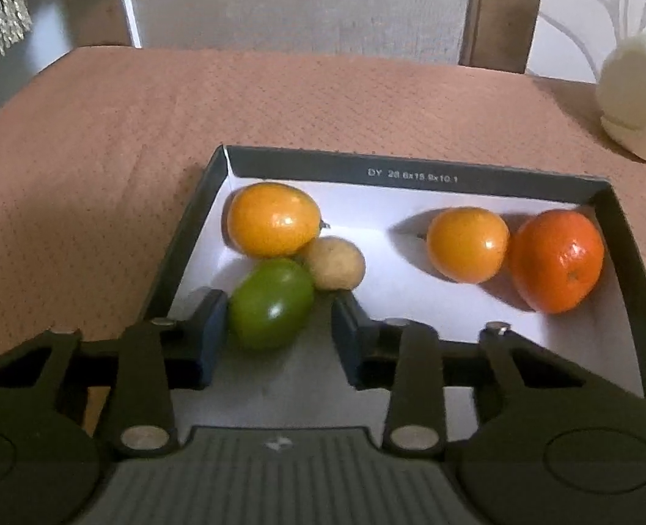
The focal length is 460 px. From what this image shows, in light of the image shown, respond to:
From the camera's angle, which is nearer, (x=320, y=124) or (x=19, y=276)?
(x=19, y=276)

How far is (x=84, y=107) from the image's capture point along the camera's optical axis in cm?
27.0

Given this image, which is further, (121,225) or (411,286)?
(121,225)

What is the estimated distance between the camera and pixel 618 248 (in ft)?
0.52

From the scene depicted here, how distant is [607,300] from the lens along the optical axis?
158 millimetres

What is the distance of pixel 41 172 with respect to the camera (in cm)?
23.0

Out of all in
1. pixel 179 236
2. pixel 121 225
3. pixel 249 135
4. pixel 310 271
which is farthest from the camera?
pixel 249 135

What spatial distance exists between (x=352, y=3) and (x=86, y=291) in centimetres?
27.9

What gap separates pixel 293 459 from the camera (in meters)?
0.06

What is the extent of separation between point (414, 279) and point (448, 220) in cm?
2.8

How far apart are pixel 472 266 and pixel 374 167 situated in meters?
0.06

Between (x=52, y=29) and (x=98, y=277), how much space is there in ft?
1.07

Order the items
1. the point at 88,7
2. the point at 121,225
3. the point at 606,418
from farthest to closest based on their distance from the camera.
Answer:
the point at 88,7 → the point at 121,225 → the point at 606,418

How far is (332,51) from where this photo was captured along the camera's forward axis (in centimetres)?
34.3

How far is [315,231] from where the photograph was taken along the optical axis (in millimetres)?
182

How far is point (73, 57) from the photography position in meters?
0.32

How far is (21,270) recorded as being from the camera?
7.37 inches

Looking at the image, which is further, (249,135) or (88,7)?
(88,7)

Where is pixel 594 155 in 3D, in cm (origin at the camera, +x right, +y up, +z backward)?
(17.2, 6.0, -24.5)

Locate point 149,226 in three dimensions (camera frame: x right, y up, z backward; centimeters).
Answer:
(-8.3, 1.6, -20.8)

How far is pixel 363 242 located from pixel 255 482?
0.482 feet

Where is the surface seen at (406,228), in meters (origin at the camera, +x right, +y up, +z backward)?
(0.036, 0.014, -0.195)

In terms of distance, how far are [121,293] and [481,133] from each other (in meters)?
0.21
